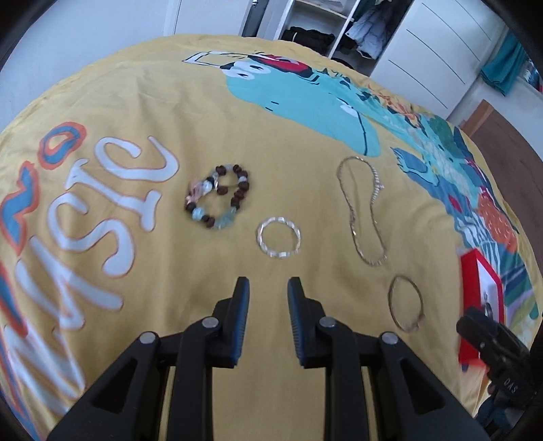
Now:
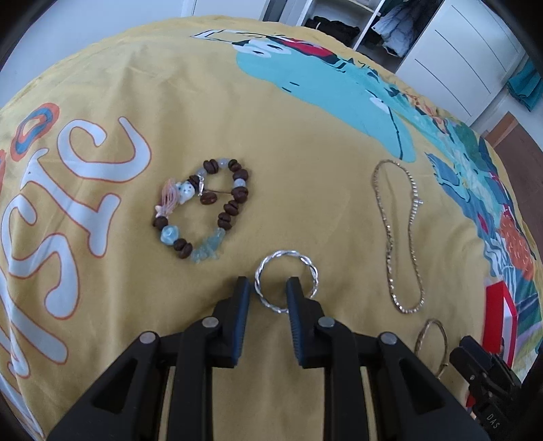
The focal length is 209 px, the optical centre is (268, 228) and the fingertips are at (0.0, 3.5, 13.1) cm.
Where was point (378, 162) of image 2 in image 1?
[343, 159]
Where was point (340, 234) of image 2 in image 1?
[313, 208]
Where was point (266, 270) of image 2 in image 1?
[265, 232]
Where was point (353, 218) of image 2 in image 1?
[322, 197]
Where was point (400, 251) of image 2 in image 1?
[362, 220]
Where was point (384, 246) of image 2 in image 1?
[348, 216]
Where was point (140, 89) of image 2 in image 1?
[156, 112]
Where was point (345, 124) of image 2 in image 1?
[316, 132]
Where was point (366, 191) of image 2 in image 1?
[332, 179]
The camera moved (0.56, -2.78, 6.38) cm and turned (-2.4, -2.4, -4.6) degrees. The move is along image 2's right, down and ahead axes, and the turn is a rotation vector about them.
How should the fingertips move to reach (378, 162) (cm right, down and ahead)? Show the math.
Match in image 1: (343, 159)
Lens distortion: too large to triangulate
Depth by eye ~ 19.1 cm
Right of the camera ~ 11.7 cm
Down from the camera ~ -7.0 cm
From the fingertips = (right, down, depth) - fingertips = (11.7, -7.0, 19.1) - (0.0, 3.5, 13.1) = (11.7, -10.5, 6.0) cm
Between the fingers? no
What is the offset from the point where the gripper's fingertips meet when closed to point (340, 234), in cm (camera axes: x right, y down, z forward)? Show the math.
Match in image 1: (313, 208)
Lens distortion: small
Without the rotation = (313, 208) rotated by (2.4, 2.4, 4.6) degrees = (324, 203)
Disparity in y = 203 - 234 = -31 px
Pixels from centre = 203 - 228 = -25 px
Depth = (focal length * move down - pixels from centre * move ahead) / disparity = (209 * (-2.78) - (-25) * 6.38) / (-31) = (-581.02 - (-159.5)) / (-31) = -421.52 / (-31) = 13.6 cm
Right of the camera = (x - centre x) * depth / focal length = (340 - 268) * 13.6 / 209 = 4.7 cm
Down from the camera = (y - centre y) * depth / focal length = (234 - 228) * 13.6 / 209 = 0.4 cm
From the fingertips = (right, down, depth) - fingertips = (4.7, 0.4, 13.6) - (0.0, 3.5, 13.1) = (4.7, -3.1, 0.5) cm
Between the fingers? no
